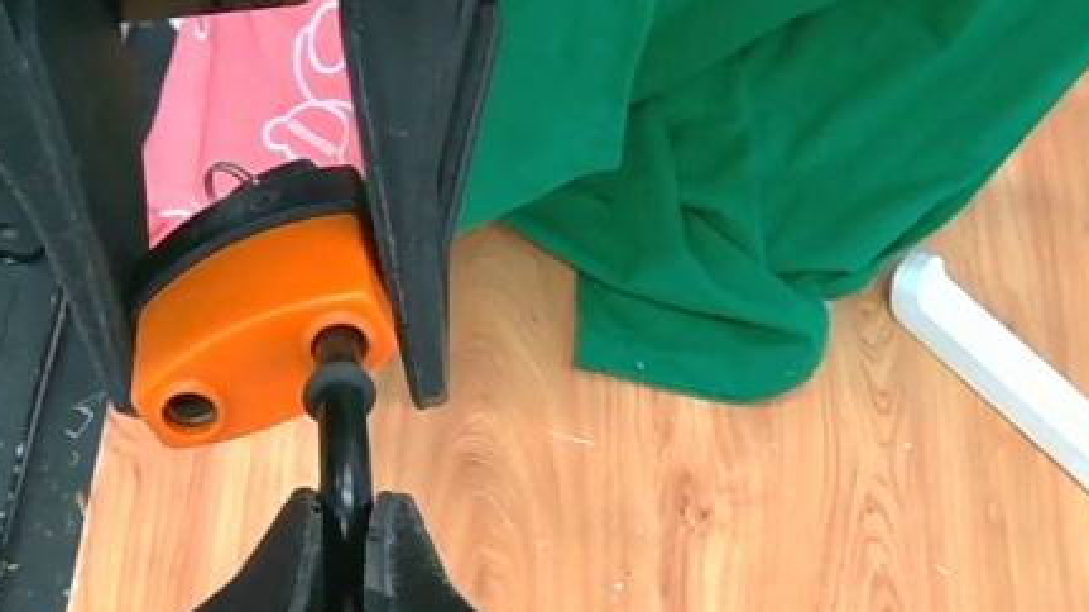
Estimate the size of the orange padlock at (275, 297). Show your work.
Real span ≈ 4.1 cm
Opposite edges: (137, 331), (380, 273)
Span in pixels = sqrt((380 - 137)^2 + (331 - 273)^2) = 250 px
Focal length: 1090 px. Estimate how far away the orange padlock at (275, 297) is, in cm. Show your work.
Depth = focal length * real span / span in pixels = 1090 * 4.1 / 250 = 17.9 cm
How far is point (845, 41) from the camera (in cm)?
53.0
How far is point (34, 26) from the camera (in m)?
0.159
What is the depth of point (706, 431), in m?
0.533
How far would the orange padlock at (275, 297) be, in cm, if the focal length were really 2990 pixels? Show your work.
Depth = focal length * real span / span in pixels = 2990 * 4.1 / 250 = 49.0 cm
